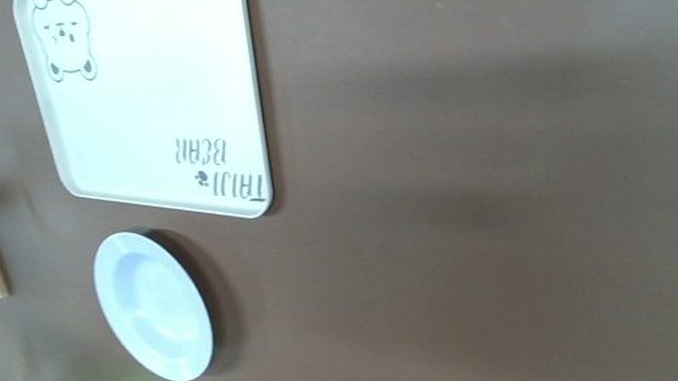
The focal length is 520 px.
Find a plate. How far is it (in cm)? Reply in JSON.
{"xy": [156, 307], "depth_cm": 71.8}
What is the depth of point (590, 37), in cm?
36.3
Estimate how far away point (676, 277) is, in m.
0.388
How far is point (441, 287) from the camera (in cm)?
49.2
